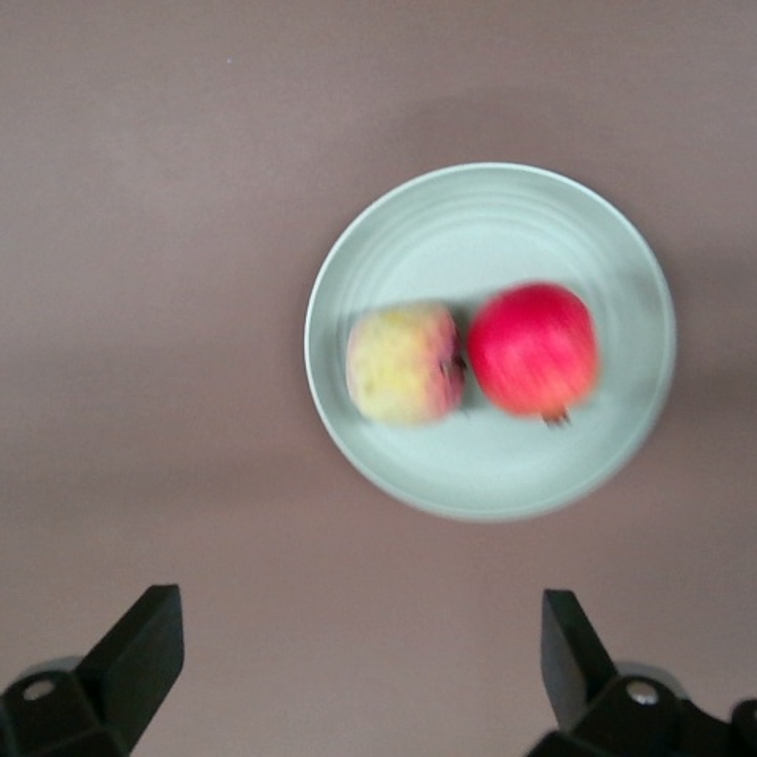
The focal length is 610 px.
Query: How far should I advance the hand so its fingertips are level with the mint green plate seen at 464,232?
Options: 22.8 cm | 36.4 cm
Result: 22.8 cm
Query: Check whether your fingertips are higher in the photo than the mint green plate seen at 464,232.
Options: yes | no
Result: no
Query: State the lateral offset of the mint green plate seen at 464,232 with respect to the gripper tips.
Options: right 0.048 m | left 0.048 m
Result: right 0.048 m
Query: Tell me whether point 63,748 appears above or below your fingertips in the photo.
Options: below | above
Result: below
